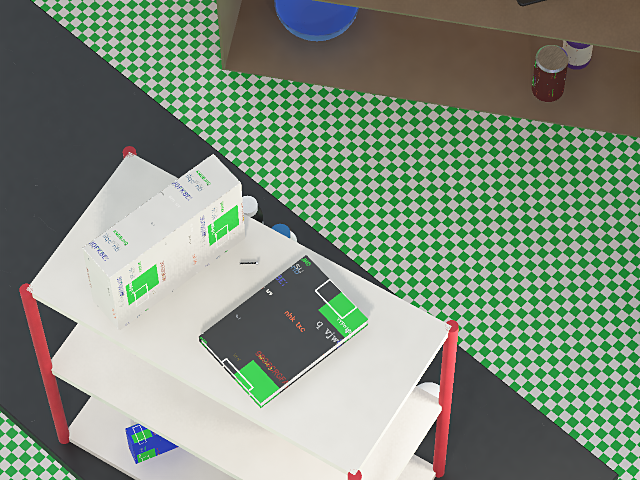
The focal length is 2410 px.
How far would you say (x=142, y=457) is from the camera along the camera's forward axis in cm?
351.3

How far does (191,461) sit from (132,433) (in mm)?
111

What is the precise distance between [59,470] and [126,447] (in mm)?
1049

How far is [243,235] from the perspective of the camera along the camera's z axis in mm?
3150

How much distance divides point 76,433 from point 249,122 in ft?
4.840

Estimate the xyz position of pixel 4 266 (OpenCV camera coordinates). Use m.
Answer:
(-0.483, 0.041, 3.693)

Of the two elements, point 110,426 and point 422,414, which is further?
point 110,426

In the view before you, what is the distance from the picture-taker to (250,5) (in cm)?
503.6

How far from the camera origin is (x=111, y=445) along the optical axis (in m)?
3.538

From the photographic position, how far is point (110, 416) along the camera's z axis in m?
3.560

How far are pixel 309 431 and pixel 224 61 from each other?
2.016m

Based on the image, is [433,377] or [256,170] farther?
[256,170]

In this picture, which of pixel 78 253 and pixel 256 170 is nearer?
pixel 78 253

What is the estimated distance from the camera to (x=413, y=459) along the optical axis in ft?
11.561

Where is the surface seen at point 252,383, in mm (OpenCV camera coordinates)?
(-85, 181, 3045)

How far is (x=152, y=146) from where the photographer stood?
3.790m

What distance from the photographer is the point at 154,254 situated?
300.6 centimetres
